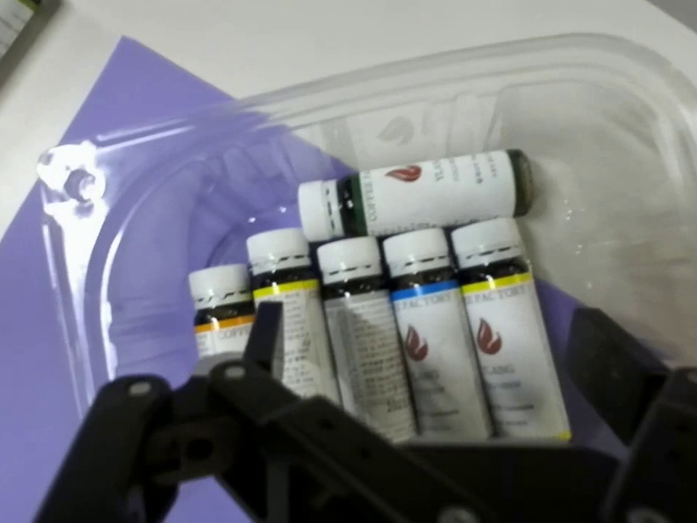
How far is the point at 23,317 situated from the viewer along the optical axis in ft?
0.717

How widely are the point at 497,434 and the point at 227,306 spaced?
0.102 metres

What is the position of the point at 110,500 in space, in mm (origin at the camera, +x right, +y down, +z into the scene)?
(-36, 36, 78)

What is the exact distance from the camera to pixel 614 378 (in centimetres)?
13.8

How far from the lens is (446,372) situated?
0.179m

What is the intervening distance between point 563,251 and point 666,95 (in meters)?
0.068

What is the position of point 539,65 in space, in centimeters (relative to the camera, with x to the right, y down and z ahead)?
(7.2, -7.4, 20.5)

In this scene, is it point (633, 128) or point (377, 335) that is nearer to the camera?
point (377, 335)

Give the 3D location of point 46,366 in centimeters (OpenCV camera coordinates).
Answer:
(-12.5, 4.4, 21.7)

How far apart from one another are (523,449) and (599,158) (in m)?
0.142

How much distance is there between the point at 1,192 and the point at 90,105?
0.053 metres

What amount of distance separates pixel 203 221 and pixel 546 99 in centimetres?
14.0

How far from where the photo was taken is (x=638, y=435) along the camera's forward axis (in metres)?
0.092

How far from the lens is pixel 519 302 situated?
177 mm

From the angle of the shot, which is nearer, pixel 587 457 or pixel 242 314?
pixel 587 457

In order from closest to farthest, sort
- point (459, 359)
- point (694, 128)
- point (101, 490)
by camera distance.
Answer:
point (101, 490) < point (459, 359) < point (694, 128)

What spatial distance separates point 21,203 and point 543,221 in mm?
212

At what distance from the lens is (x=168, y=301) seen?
0.213 metres

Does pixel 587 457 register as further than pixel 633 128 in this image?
No

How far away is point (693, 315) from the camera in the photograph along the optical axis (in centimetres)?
19.8

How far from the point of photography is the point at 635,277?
0.200 meters

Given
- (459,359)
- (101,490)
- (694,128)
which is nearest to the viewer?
(101,490)

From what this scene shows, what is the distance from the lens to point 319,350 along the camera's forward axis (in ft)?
0.600
